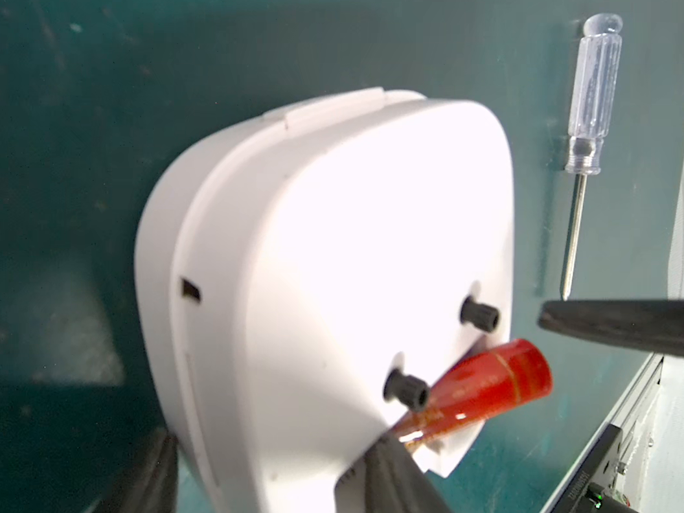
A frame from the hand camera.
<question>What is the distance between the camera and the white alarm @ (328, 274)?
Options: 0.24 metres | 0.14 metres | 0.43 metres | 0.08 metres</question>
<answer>0.08 metres</answer>
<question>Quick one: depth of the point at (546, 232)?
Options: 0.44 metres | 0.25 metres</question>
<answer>0.25 metres</answer>
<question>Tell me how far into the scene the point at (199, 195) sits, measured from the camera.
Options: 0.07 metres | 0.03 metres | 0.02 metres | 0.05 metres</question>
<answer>0.07 metres</answer>
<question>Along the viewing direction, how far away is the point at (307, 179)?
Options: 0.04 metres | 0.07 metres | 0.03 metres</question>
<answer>0.07 metres</answer>
